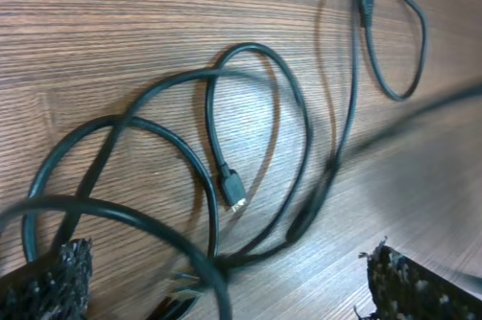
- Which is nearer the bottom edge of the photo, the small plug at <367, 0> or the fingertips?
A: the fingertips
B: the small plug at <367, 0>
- A
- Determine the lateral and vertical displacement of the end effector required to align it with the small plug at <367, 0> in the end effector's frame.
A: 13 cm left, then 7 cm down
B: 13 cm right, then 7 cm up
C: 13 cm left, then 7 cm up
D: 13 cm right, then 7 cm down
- B
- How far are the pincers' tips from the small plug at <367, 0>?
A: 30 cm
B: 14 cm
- A
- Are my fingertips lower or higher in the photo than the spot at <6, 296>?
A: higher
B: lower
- A
